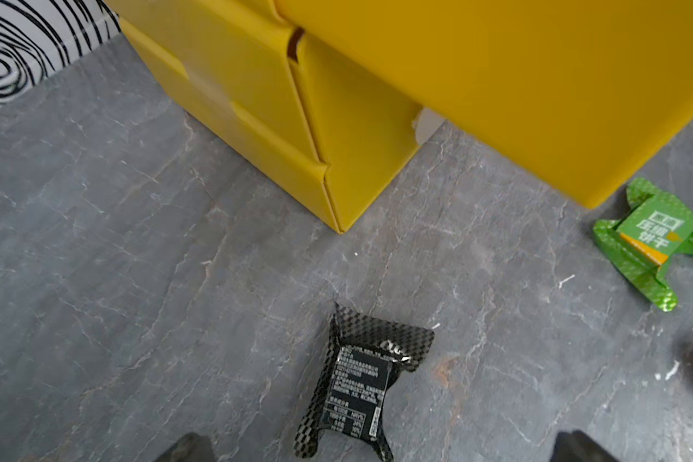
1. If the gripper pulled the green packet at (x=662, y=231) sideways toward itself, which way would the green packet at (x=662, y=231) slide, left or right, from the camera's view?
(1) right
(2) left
2
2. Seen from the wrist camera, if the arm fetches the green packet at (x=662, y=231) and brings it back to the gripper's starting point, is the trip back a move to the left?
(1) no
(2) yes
2
